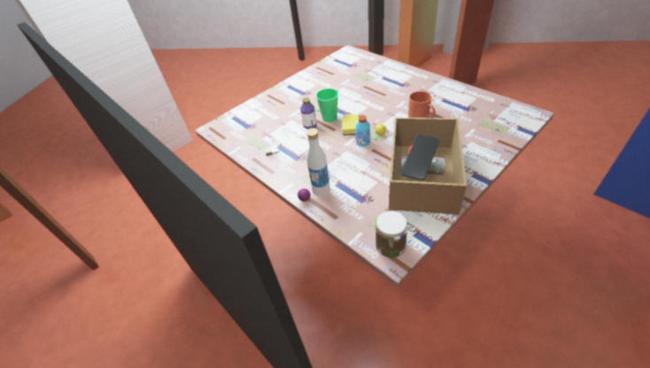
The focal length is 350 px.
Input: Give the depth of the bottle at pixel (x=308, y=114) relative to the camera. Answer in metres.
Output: The depth is 1.32 m.
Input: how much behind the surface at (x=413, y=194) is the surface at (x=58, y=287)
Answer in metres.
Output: I'd say 0.83 m.
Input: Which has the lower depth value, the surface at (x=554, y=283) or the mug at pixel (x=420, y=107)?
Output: Looks like the mug at pixel (x=420, y=107).
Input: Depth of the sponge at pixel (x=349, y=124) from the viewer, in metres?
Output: 1.31 m or so.
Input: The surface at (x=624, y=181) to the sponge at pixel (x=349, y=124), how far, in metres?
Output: Just about 1.45 m.
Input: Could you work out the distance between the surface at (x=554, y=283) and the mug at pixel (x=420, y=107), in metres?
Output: That's roughly 1.02 m.
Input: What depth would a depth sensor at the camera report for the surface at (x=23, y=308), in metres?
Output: Roughly 1.75 m.
